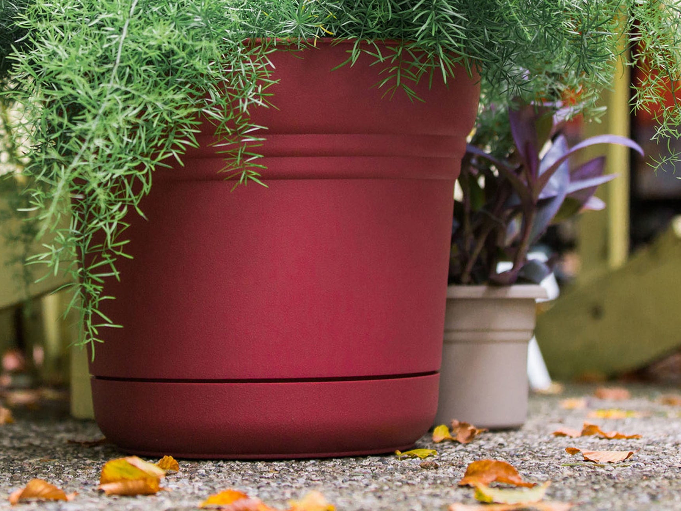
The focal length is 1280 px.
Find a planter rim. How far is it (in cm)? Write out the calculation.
Pixel: (497, 291)
Edges: (446, 290), (546, 292)
Span in the image = sqrt((546 - 446)^2 + (292 - 290)^2) = 100 px
Physical span: about 10.3 cm
Distance = focal length * physical span / span in the image = 1280 * 10.3 / 100 = 131.8 cm
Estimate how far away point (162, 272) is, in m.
1.100
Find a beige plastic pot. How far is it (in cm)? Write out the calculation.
Pixel: (487, 353)
Edges: (476, 424), (497, 287)
Span in the image = sqrt((497 - 476)^2 + (424 - 287)^2) = 139 px
Physical span: about 14.2 cm
Distance = focal length * physical span / span in the image = 1280 * 14.2 / 139 = 130.8 cm
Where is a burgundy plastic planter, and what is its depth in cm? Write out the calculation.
Pixel: (292, 278)
Edges: (160, 454), (459, 70)
Span in the image = sqrt((459 - 160)^2 + (454 - 70)^2) = 487 px
Physical span: about 41.8 cm
Distance = focal length * physical span / span in the image = 1280 * 41.8 / 487 = 109.9 cm
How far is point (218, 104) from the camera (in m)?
1.061
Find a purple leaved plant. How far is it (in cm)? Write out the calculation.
Pixel: (521, 194)
Edges: (454, 283), (568, 111)
Span in the image = sqrt((568 - 454)^2 + (283 - 111)^2) = 206 px
Physical span: about 21.3 cm
Distance = focal length * physical span / span in the image = 1280 * 21.3 / 206 = 132.3 cm
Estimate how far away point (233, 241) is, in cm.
109.0
